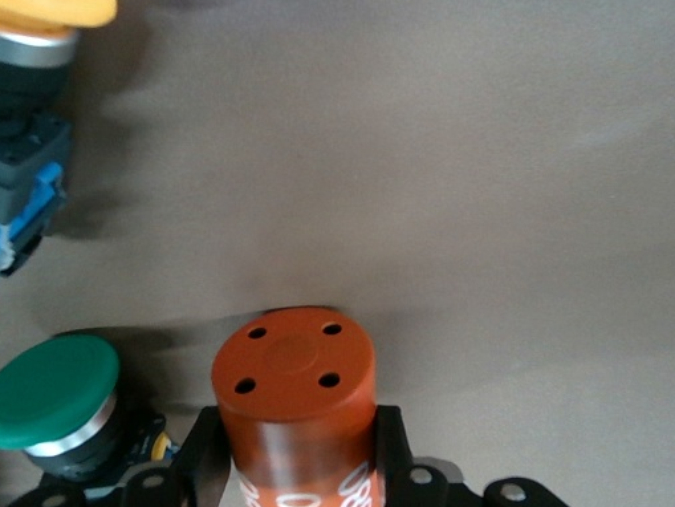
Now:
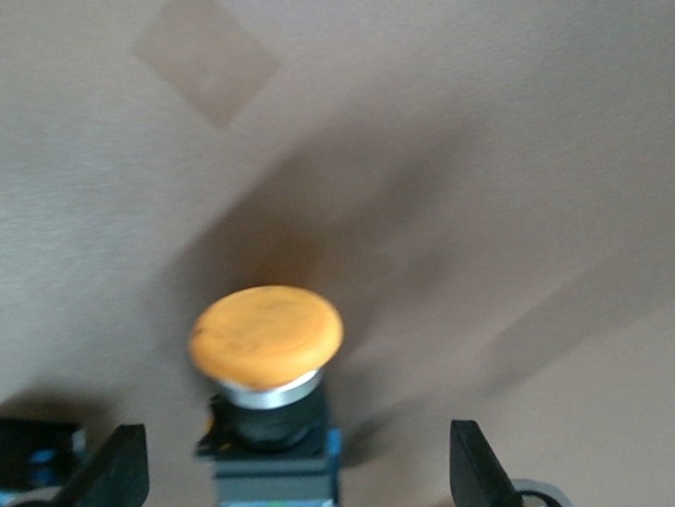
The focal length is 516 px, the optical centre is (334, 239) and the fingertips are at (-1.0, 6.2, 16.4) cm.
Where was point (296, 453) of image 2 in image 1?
out of view
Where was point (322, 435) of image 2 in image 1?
[32, 150]
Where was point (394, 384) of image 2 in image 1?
[159, 160]
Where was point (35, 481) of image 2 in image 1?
out of view
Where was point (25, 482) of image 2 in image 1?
out of view
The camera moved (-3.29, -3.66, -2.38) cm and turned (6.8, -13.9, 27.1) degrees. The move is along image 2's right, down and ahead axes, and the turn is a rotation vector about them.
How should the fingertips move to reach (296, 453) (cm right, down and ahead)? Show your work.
In image 1: out of view, so can't triangulate
Depth: about 14.2 cm
Right of the camera = (x - centre x) * depth / focal length = (296 - 334) * 14.2 / 516 = -1.0 cm
Down from the camera = (y - centre y) * depth / focal length = (453 - 239) * 14.2 / 516 = 5.9 cm
From the fingertips = (right, down, depth) - fingertips = (-1.0, 5.9, 14.2) - (-1.0, 6.2, 16.4) = (0.0, -0.3, -2.2) cm
Would closing now pinch that exact spot? yes
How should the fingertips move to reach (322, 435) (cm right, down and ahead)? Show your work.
In image 1: (32, 150)
Lens distortion: small
With the camera's turn undone = (32, 150) rotated by (-6.8, 13.9, -27.1) degrees = (185, 321)
Disparity in x = 185 - 322 = -137 px
Pixels from centre = 185 - 334 = -149 px
Depth = (focal length * move right - pixels from centre * move ahead) / disparity = (516 * (-3.29) - (-149) * (-2.38)) / (-137) = (-1697.64 - 354.62) / (-137) = -2052.26 / (-137) = 15.0 cm
Right of the camera = (x - centre x) * depth / focal length = (322 - 334) * 15.0 / 516 = -0.3 cm
Down from the camera = (y - centre y) * depth / focal length = (435 - 239) * 15.0 / 516 = 5.7 cm
From the fingertips = (right, down, depth) - fingertips = (-0.3, 5.7, 15.0) - (-1.0, 6.2, 16.4) = (0.7, -0.5, -1.4) cm
Would closing now pinch that exact spot? yes
